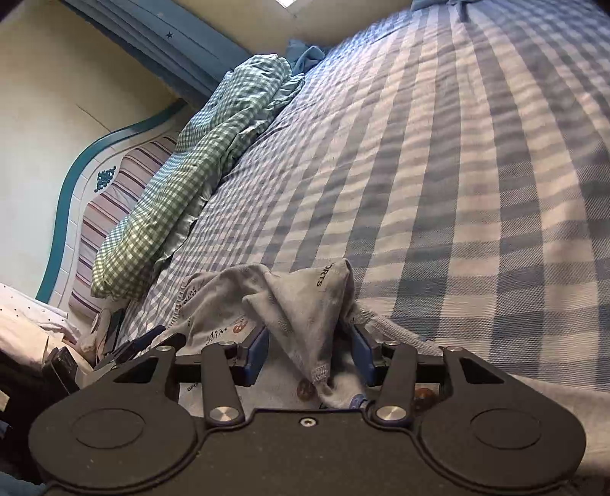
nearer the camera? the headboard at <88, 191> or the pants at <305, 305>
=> the pants
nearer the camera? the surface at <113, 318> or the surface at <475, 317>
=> the surface at <475, 317>
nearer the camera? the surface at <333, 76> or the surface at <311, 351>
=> the surface at <311, 351>
